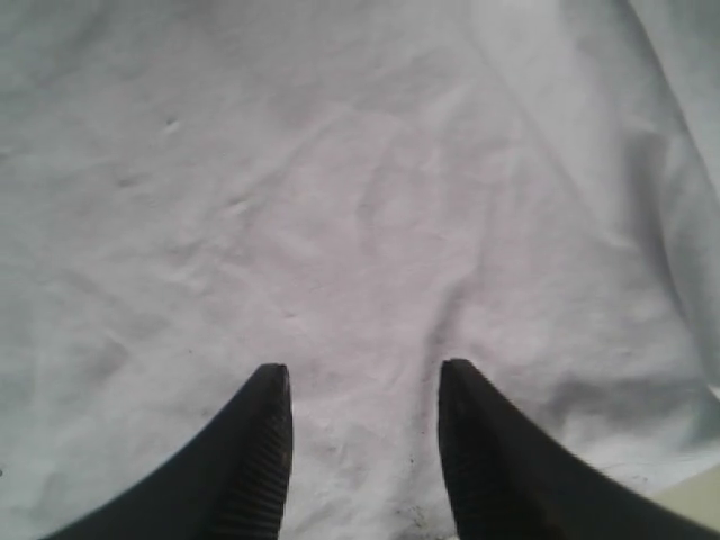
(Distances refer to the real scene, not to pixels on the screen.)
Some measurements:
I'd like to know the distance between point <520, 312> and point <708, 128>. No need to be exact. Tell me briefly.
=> Roughly 87mm.
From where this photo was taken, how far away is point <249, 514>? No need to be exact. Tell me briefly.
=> Maybe 82mm.
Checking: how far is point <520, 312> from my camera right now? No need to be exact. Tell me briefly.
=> Roughly 199mm from the viewpoint.
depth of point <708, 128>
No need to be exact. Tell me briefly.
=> Its depth is about 188mm.
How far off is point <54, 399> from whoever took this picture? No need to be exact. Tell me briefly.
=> Approximately 201mm.
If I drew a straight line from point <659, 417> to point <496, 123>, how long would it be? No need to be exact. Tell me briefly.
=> ~124mm
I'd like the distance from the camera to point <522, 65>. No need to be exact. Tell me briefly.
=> Looks like 183mm.
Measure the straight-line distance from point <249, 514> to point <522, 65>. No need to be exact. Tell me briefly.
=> approx 157mm
